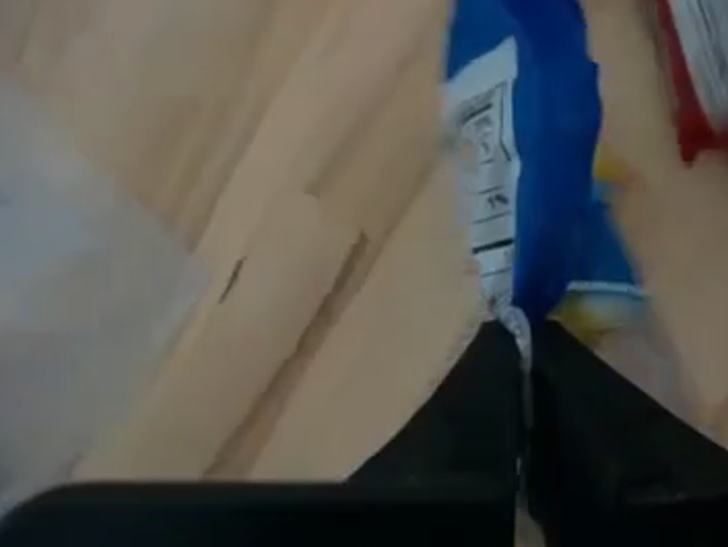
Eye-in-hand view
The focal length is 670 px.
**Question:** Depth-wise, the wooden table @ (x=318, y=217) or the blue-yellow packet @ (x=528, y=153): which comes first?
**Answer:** Looks like the blue-yellow packet.

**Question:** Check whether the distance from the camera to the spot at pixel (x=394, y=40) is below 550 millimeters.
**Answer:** Yes

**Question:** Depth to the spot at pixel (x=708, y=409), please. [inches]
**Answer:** It's 8.9 inches away.

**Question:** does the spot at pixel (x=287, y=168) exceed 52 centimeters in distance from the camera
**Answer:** No

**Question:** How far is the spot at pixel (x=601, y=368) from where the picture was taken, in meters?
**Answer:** Somewhere near 0.083 meters.

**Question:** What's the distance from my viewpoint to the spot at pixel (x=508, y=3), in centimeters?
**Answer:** Maybe 10.6 centimeters.

